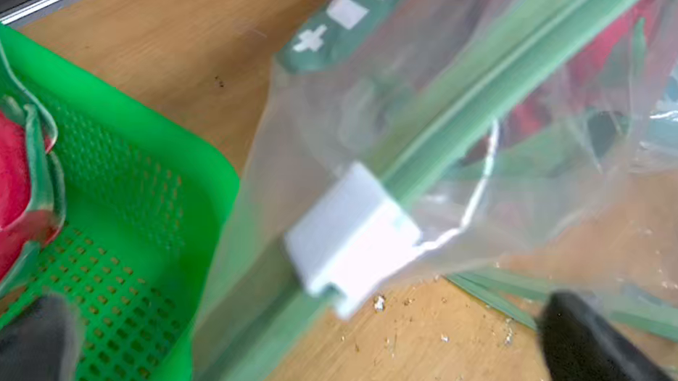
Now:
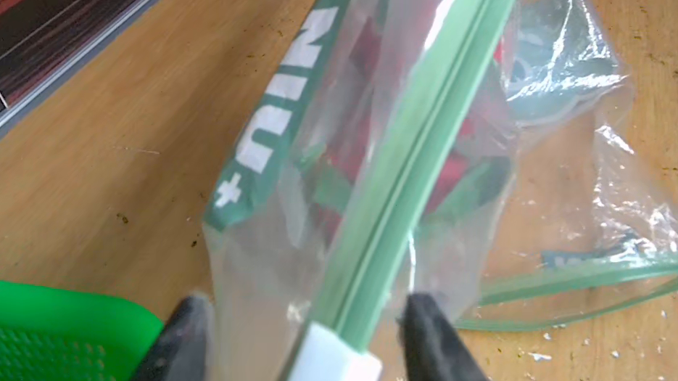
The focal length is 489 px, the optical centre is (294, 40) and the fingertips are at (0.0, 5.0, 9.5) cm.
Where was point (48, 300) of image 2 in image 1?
[144, 118]
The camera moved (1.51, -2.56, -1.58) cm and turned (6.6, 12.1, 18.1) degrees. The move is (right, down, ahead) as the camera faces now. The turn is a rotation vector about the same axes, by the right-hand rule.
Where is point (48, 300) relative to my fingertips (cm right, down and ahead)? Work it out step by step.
Match in image 1: (144, 118)
Lens distortion: small, but non-square pixels can throw off triangulation
Depth ≈ 25.4 cm
Right of the camera ≈ -12.9 cm
Down from the camera ≈ 12.7 cm
From the fingertips = (right, down, depth) - fingertips = (-12.9, 12.7, 25.4) - (0.0, 5.0, 9.5) = (-12.9, 7.7, 15.9) cm
Is that point where the fingertips would close? no
